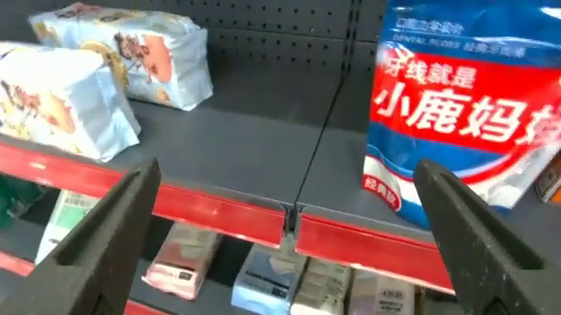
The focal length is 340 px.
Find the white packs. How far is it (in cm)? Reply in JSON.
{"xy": [34, 96], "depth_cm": 33.0}
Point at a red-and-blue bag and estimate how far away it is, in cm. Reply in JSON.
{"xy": [471, 106], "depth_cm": 24.4}
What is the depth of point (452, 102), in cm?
24.7
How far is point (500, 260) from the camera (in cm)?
8.1
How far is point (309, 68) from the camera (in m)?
0.53
